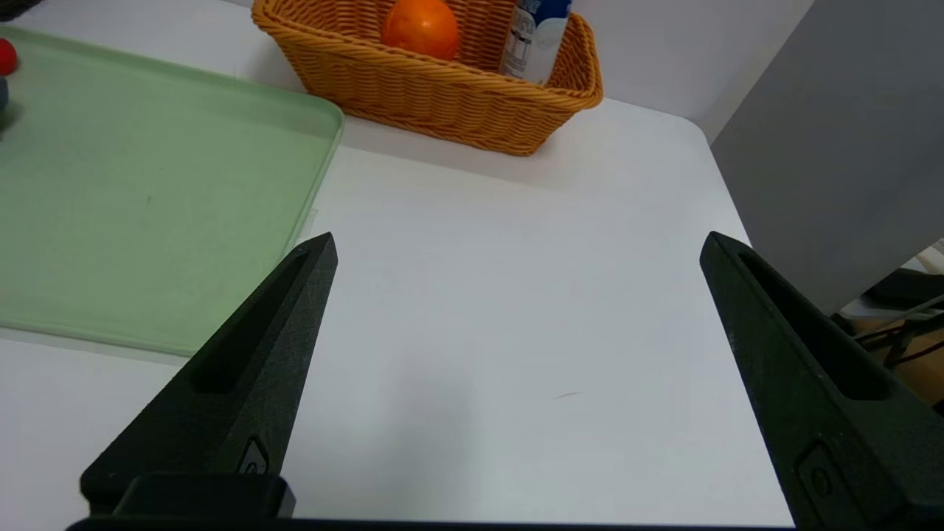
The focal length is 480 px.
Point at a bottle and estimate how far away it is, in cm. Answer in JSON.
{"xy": [529, 49], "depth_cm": 42.7}
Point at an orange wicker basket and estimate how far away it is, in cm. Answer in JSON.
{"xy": [450, 100], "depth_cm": 40.9}
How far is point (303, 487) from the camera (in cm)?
24.4
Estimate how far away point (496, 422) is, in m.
0.291
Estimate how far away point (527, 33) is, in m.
0.418
